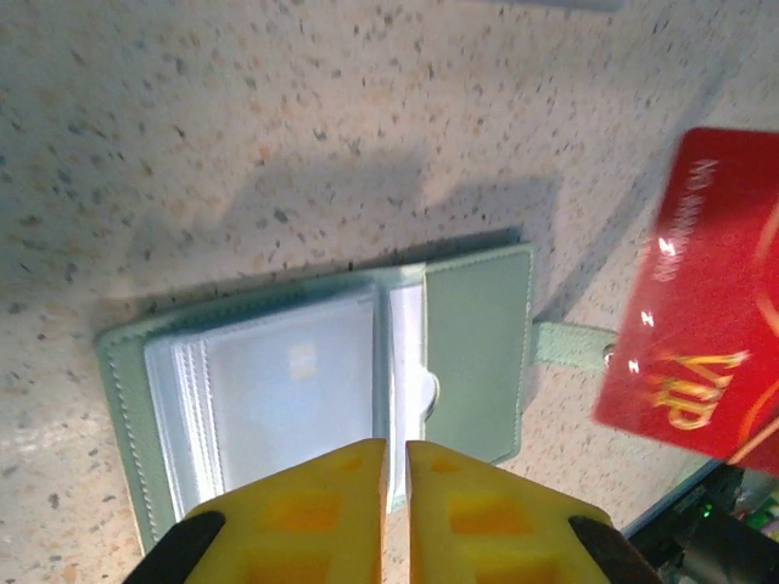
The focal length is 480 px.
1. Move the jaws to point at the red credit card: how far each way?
right by 2.8 in; up by 0.0 in
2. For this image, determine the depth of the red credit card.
about 4.5 in
